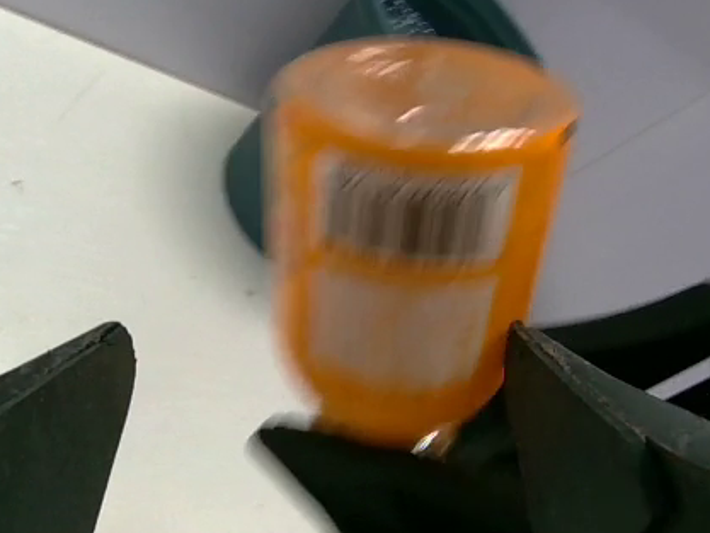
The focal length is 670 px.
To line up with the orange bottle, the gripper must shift right.
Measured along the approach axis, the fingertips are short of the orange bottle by 1.2 cm.
